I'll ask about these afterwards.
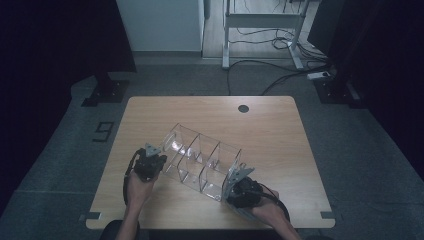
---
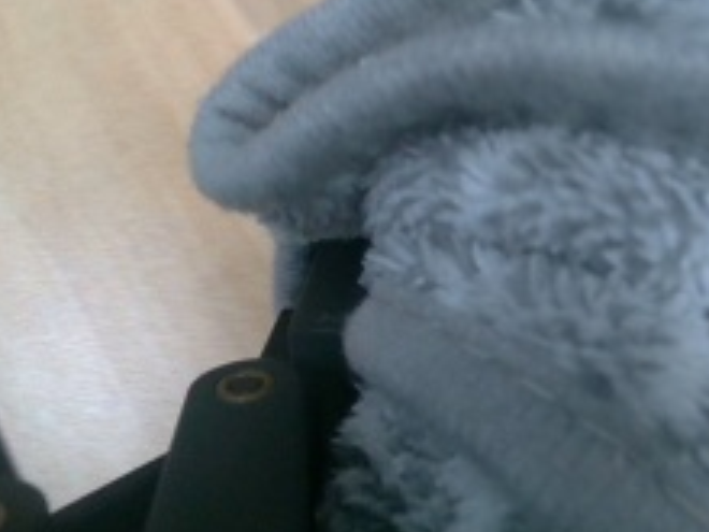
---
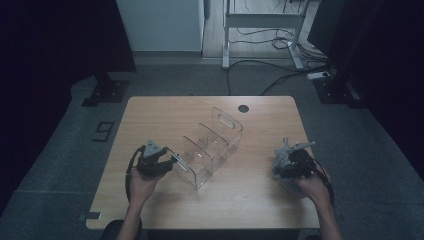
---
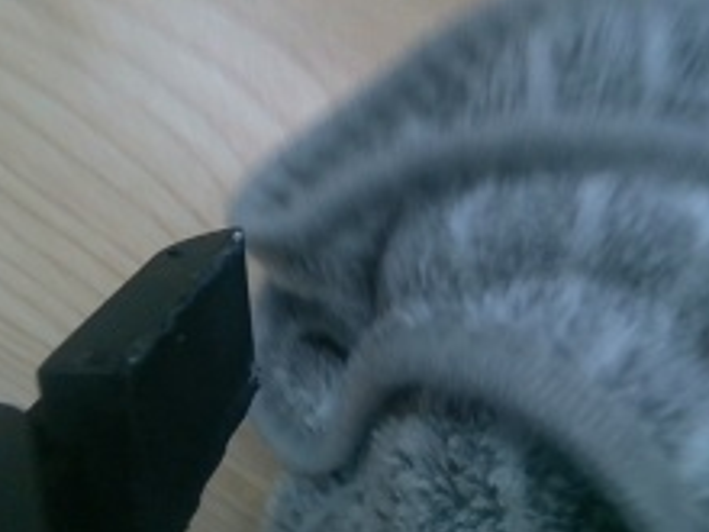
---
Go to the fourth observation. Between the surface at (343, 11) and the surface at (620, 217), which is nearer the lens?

surface at (620, 217)

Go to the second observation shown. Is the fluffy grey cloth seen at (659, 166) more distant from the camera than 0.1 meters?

no

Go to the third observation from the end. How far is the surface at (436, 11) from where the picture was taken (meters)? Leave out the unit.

0.070

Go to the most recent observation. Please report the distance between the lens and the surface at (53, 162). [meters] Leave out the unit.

0.166

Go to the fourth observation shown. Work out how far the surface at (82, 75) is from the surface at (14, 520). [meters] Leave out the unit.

0.136

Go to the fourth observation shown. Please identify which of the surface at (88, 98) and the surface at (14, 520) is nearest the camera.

surface at (14, 520)

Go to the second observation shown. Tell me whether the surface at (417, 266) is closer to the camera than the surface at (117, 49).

yes

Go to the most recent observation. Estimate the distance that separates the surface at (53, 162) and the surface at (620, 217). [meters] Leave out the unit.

0.127

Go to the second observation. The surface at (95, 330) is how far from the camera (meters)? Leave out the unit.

0.147

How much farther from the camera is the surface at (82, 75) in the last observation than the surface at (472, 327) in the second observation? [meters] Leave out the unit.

0.105

